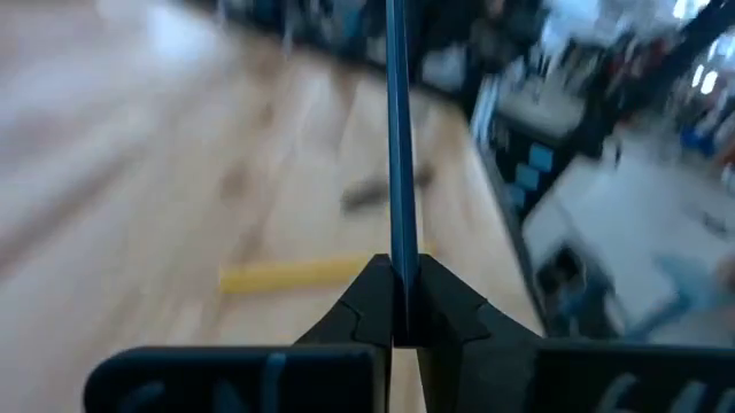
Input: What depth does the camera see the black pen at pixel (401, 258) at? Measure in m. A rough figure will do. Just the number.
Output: 0.10
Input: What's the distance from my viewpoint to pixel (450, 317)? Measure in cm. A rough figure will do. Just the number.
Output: 7
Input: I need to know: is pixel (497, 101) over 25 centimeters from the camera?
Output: yes
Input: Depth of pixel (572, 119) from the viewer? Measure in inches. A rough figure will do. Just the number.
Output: 27
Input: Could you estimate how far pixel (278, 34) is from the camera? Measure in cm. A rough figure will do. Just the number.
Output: 59
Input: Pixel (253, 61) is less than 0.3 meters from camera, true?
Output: no
